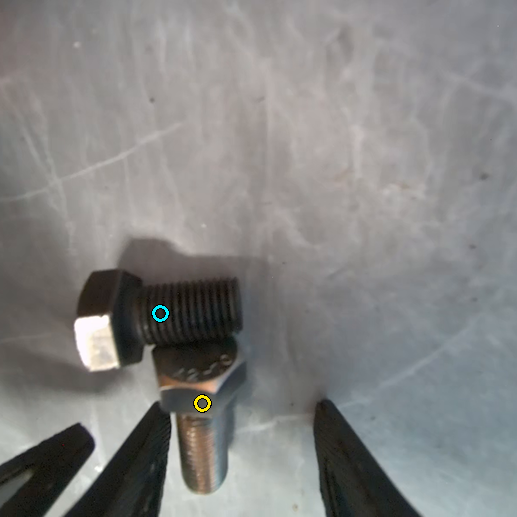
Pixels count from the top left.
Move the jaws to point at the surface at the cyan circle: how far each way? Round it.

left 2 cm and up 4 cm

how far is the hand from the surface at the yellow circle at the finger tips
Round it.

about 3 cm

